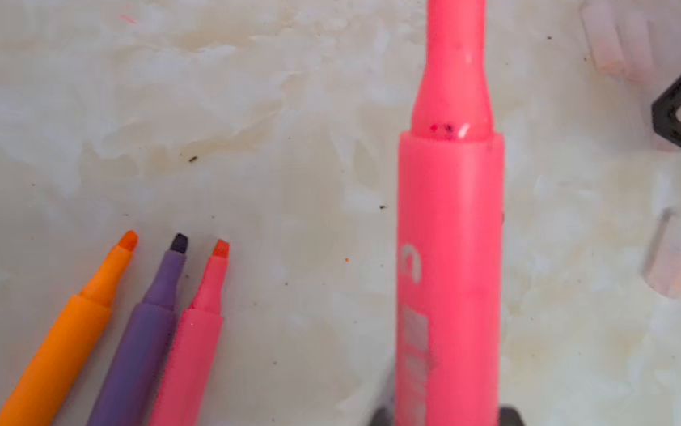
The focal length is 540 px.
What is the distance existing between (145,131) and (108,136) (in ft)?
0.045

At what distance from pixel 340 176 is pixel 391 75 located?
5.6 centimetres

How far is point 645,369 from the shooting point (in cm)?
23.5

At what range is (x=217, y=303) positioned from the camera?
0.226 meters

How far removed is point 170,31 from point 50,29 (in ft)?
0.157

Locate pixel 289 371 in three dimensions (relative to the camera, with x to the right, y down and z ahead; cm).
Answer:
(-1.7, 5.5, 22.8)

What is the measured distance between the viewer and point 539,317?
23.9cm

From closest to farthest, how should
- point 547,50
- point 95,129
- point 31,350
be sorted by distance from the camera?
point 31,350 → point 95,129 → point 547,50

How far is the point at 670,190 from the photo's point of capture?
25.8 centimetres

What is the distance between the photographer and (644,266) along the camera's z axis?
0.247 meters

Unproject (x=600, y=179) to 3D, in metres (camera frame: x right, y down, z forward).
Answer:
(0.131, -0.015, 0.257)

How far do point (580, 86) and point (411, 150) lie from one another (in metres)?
0.239

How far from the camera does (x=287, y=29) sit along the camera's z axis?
26.7 cm

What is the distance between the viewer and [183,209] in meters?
0.242

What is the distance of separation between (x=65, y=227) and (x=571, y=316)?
8.32 inches

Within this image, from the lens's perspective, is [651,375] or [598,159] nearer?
[651,375]

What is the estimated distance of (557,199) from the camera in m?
0.253

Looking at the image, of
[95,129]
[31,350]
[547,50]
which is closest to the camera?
[31,350]

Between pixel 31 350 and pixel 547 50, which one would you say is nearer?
pixel 31 350

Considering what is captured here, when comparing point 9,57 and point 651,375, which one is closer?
point 651,375

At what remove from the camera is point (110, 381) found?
213 millimetres

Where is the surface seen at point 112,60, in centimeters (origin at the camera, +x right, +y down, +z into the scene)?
(-9.8, -6.5, 25.7)

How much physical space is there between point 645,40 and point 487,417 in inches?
11.22
